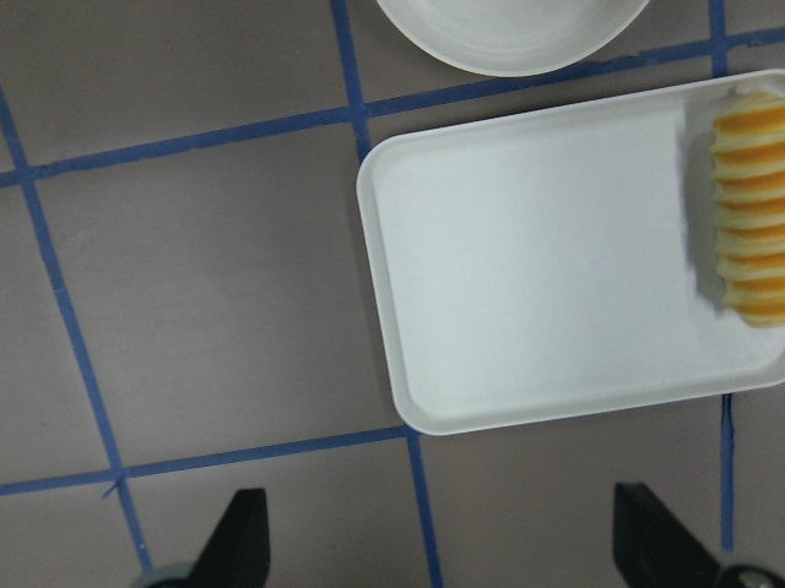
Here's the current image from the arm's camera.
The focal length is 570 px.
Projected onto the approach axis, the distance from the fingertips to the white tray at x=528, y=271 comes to 257 mm.
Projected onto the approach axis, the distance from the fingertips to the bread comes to 214 mm.
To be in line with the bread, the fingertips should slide 212 mm to the right.
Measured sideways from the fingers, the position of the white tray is 83 mm to the right.
